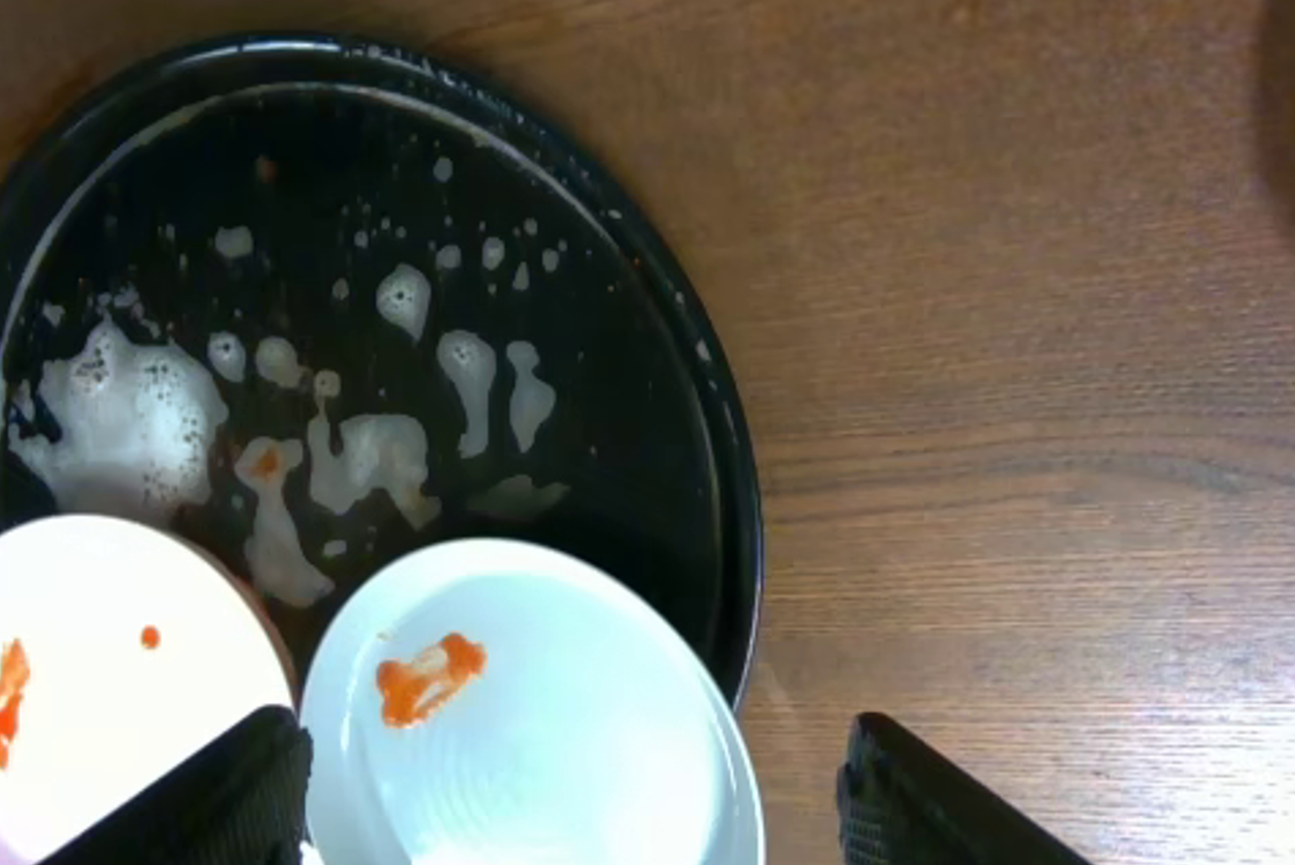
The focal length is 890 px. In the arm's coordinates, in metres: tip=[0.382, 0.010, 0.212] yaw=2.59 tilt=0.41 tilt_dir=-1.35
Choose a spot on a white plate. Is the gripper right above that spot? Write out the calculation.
White plate: pixel (560, 806)
Where the gripper would land: (753, 453)
Error right in the image ≈ -0.068 m
Error up in the image ≈ -0.139 m
Image right, in the arm's axes = (cos(yaw), sin(yaw)) = (cos(2.59), sin(2.59)) = (-0.852, 0.524)
Image up, in the arm's axes = (-sin(yaw), cos(yaw)) = (-0.524, -0.852)
Move = error right * image right + error up * image up = -0.068 * (-0.852, 0.524) + (-0.139) * (-0.524, -0.852) = (0.131, 0.083) m
New position = tip + move = (0.382, 0.010) + (0.131, 0.083) = (0.513, 0.093) m
Distance to move = sqrt(0.131^2 + 0.083^2) = 0.155 m
Lined up (within 0.02 m)? 0.155 >= 0.02, so no
